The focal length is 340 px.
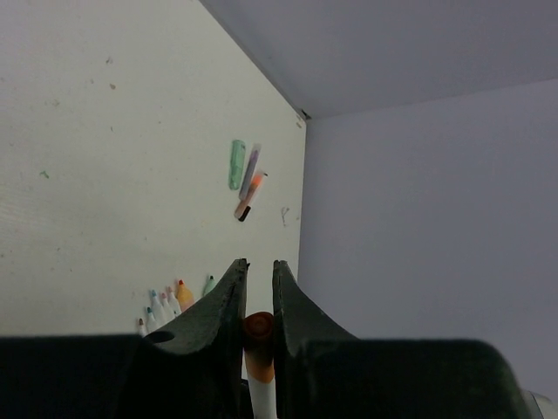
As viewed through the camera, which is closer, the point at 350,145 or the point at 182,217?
the point at 182,217

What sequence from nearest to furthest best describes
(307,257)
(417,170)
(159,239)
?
1. (159,239)
2. (417,170)
3. (307,257)

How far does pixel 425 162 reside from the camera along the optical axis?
787 millimetres

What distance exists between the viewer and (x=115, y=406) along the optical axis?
30 millimetres

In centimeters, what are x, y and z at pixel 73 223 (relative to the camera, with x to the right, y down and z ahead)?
(-20.4, 1.1, 32.7)

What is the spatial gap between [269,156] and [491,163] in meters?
0.48

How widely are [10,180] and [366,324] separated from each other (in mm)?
692

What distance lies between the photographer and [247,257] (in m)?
0.60

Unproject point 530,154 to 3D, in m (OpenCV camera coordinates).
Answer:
(0.511, -0.119, 0.697)

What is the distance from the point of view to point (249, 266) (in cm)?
61.2

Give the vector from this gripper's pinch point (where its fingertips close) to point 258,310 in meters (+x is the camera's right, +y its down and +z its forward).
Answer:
(-0.040, 0.158, 0.485)

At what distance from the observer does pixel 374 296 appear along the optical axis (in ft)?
2.52

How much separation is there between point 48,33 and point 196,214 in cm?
26.0

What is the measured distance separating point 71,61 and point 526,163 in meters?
0.80

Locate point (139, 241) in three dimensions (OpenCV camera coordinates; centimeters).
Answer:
(-17.0, 3.4, 39.6)

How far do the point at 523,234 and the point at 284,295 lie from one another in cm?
74.3

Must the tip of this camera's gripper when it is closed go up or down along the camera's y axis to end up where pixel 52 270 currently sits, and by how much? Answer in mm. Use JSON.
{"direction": "down", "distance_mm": 29}

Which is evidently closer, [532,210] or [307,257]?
[532,210]

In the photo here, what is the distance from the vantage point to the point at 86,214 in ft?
1.11

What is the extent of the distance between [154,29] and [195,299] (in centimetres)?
36.1

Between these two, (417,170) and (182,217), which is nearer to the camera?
(182,217)

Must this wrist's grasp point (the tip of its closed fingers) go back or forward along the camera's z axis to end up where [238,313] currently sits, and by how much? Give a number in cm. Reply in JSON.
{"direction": "back", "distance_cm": 5.0}

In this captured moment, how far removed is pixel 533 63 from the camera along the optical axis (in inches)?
25.65

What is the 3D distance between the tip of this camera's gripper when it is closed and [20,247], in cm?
25.6

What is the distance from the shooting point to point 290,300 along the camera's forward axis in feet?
0.33

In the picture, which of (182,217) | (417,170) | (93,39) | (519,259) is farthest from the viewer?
(417,170)

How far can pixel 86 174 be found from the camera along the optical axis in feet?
1.12
